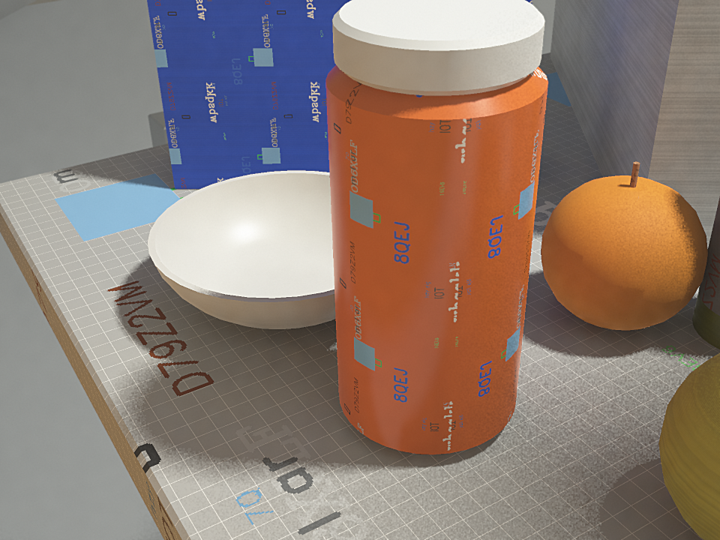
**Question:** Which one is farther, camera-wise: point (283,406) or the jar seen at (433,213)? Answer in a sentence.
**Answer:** Point (283,406) is more distant.

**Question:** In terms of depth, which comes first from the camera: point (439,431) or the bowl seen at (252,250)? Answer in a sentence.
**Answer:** The nearer one is point (439,431).

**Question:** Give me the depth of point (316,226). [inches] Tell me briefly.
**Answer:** 16.6 inches, roughly.

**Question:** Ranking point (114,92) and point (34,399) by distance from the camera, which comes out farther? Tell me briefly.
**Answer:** Point (114,92).

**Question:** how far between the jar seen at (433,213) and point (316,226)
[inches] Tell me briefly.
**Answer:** Looks like 7.2 inches.

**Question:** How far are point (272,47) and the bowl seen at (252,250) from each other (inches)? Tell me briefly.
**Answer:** Roughly 4.2 inches.

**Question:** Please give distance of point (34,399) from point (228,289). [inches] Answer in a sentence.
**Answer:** I get 59.6 inches.

